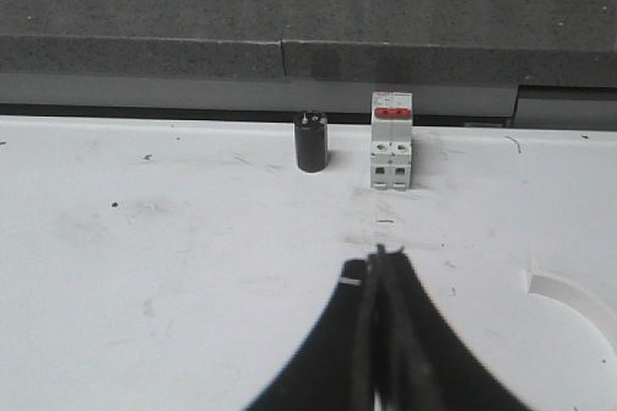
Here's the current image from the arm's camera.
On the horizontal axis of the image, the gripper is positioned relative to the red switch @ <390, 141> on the left.
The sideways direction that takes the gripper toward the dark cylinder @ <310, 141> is left.
